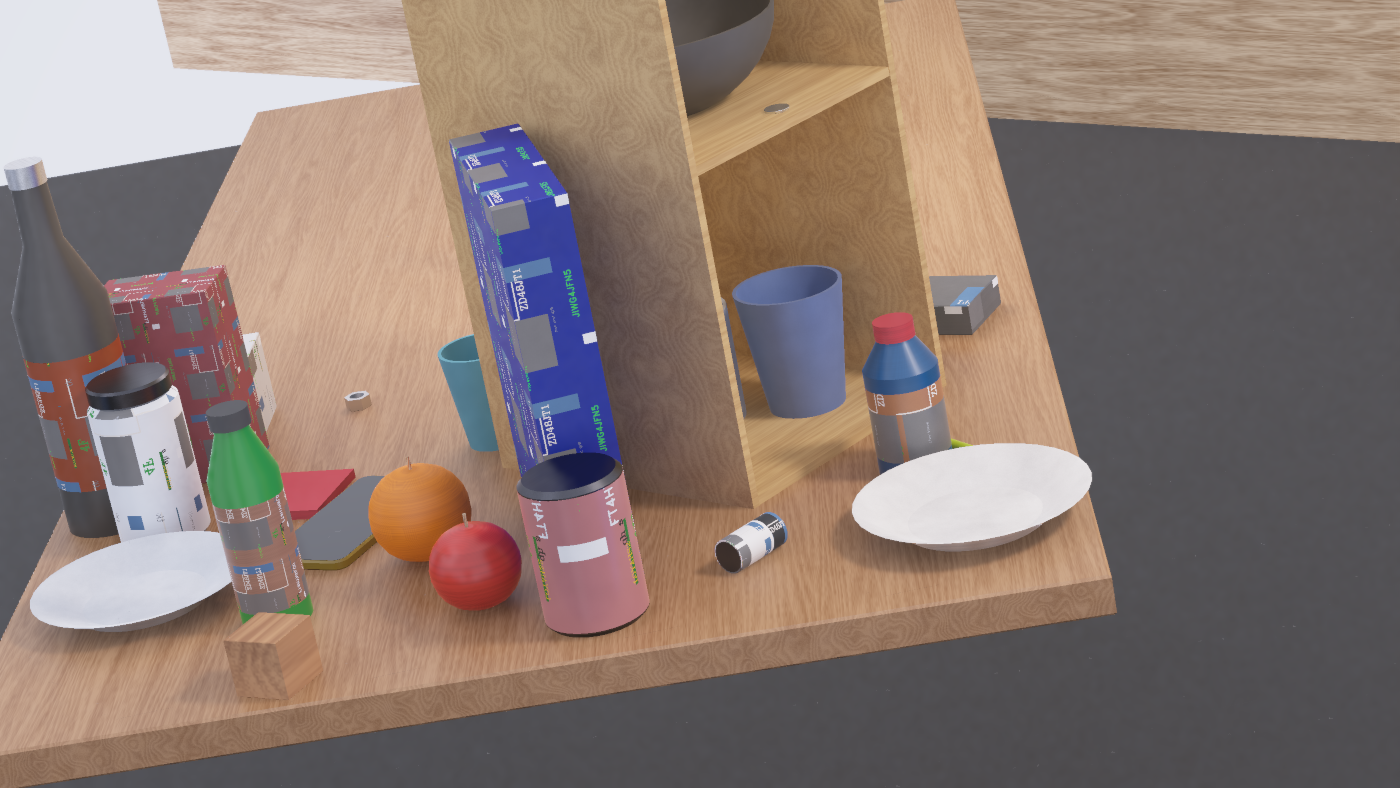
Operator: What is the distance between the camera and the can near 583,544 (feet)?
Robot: roughly 7.2 feet
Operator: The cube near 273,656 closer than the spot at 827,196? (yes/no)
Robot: yes
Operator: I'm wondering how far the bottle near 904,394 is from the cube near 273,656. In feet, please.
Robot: roughly 1.6 feet
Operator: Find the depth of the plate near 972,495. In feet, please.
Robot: roughly 7.7 feet
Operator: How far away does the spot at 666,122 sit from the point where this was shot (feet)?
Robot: roughly 7.6 feet
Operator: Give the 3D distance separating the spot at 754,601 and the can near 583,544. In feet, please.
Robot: roughly 0.4 feet
